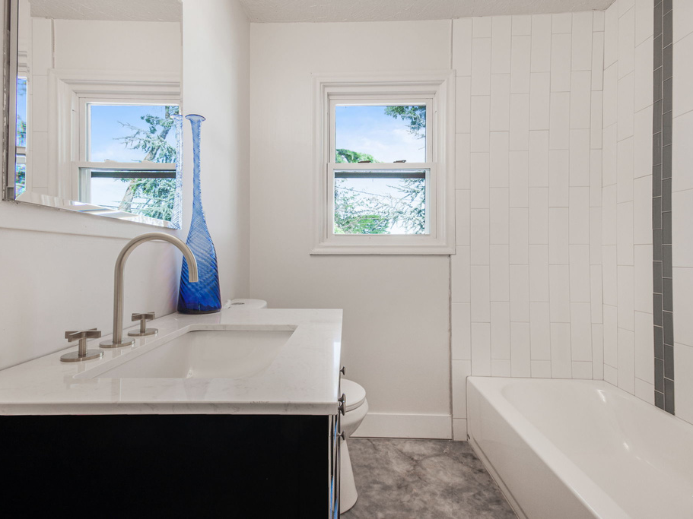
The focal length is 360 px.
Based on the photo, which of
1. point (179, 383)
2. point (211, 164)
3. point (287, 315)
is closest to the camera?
point (179, 383)

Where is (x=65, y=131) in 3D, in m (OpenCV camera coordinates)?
(-0.62, -0.28, 0.77)

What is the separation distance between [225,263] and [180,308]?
0.51 meters

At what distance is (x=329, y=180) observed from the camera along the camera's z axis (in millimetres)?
2180

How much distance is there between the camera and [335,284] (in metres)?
2.10

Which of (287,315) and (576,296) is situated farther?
(576,296)

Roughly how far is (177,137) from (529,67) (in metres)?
1.92

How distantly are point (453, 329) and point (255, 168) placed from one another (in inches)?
58.8

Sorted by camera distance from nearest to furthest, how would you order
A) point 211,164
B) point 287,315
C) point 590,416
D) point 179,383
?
1. point 179,383
2. point 287,315
3. point 211,164
4. point 590,416

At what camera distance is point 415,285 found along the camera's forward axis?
6.82 ft

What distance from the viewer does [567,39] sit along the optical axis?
2029 millimetres

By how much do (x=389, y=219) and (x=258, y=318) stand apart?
4.14 feet

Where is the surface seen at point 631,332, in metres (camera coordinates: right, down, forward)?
(1.42, 0.36, 1.83)

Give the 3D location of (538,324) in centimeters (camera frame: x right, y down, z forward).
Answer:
(108, 36, 204)

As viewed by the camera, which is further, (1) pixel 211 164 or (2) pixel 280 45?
(2) pixel 280 45

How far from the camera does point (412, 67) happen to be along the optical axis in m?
2.09

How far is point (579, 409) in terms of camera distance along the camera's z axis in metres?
1.89

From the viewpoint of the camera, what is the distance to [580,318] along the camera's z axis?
2.04 metres

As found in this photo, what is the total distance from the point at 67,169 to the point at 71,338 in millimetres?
378

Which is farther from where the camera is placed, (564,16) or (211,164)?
(564,16)

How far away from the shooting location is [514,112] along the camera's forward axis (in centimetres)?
204

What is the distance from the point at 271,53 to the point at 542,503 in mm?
2481

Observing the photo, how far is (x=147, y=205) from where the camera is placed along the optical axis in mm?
1081
